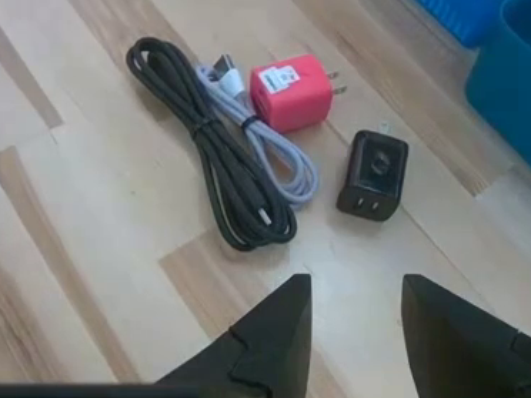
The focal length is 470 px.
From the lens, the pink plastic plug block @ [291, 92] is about 259 millimetres away.
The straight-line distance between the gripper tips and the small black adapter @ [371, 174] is 144 millimetres.
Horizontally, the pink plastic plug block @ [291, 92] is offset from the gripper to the left.
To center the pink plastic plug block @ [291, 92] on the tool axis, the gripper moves 24 millimetres to the left and 28 millimetres up.
